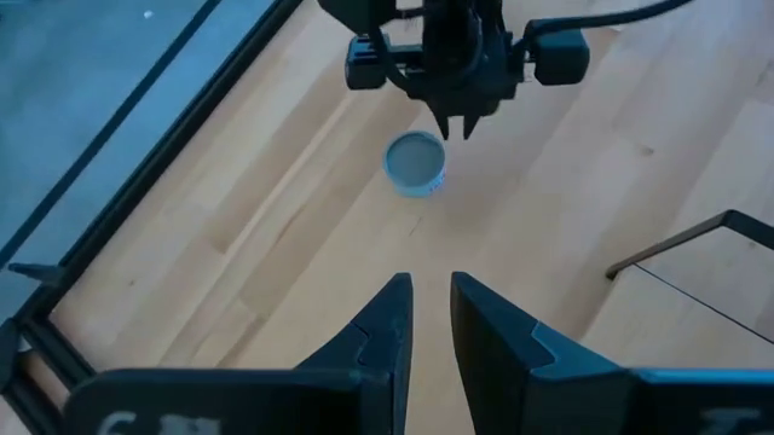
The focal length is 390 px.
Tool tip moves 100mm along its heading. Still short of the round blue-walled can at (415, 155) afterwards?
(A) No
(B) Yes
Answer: B
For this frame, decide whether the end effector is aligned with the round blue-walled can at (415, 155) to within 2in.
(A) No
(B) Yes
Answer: B
